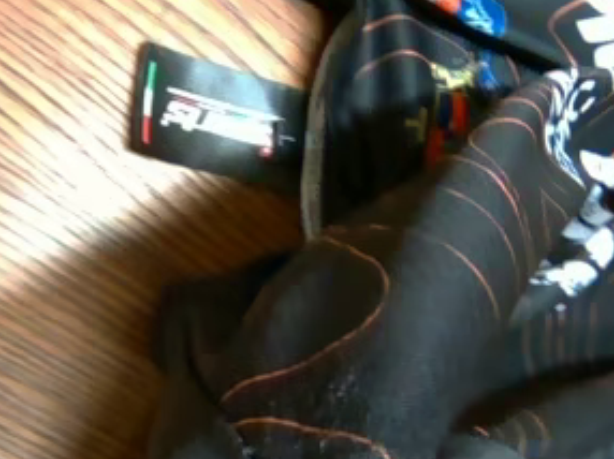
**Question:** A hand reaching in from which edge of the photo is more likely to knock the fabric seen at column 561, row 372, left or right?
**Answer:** right

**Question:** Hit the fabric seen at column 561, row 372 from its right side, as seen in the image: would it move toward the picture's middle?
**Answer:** yes

